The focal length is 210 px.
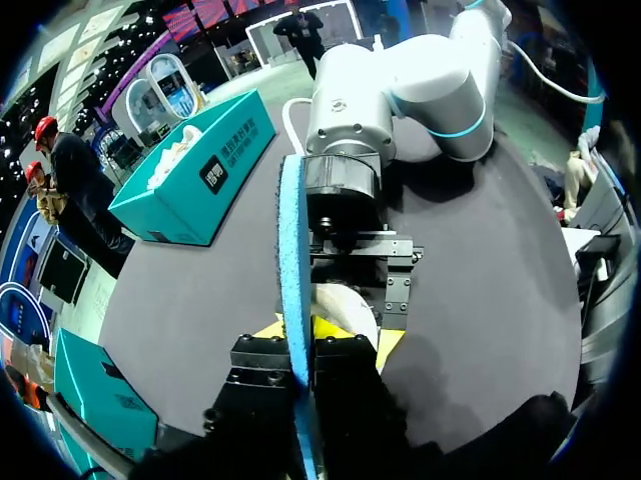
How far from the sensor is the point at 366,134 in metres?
0.17

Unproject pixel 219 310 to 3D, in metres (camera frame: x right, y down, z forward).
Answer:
(-0.131, 0.100, 0.266)

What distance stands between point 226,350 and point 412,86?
1.204 feet

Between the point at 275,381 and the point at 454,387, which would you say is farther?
the point at 454,387

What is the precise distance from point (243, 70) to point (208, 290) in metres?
7.62

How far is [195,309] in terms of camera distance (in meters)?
0.28

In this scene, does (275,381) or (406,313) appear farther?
(406,313)

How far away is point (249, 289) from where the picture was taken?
0.27m

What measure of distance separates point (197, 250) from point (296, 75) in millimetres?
4941

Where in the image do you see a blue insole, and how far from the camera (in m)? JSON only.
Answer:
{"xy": [292, 251], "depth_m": 0.071}

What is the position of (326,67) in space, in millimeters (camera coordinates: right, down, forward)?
(16, -213, 198)

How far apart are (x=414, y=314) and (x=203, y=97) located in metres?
7.07

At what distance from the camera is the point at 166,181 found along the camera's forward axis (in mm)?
245

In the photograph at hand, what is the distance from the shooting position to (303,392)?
7.6 cm

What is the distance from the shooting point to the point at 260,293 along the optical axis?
0.871ft

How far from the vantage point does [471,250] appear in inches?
8.45

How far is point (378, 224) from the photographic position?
155 mm

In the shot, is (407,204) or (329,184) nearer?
(329,184)
